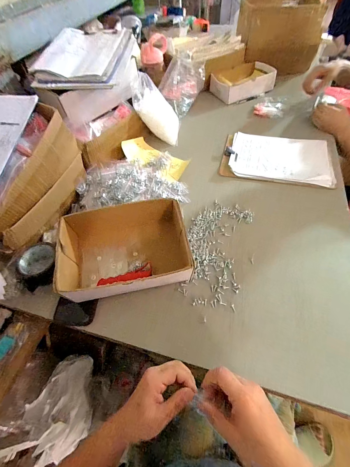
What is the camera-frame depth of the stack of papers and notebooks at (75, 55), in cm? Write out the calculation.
Edges: (36, 58), (129, 58)
Real size across the line of sight ~ 28.8 cm
Size in pixels = 129 - 36 = 93 px
Focal length ~ 220 px
Depth = focal length * real size / size in pixels = 220 * 28.8 / 93 = 68.1 cm
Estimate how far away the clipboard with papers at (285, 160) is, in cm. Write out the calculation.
Edges: (222, 155), (333, 168)
Real size across the line of sight ~ 35.0 cm
Size in pixels = sqrt((333 - 222)**2 + (168 - 155)**2) = 112 px
Depth = focal length * real size / size in pixels = 220 * 35.0 / 112 = 68.8 cm
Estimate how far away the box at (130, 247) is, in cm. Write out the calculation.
Edges: (53, 273), (190, 248)
Real size across the line of sight ~ 29.8 cm
Size in pixels = sqrt((190 - 53)**2 + (273 - 248)**2) = 139 px
Depth = focal length * real size / size in pixels = 220 * 29.8 / 139 = 47.2 cm
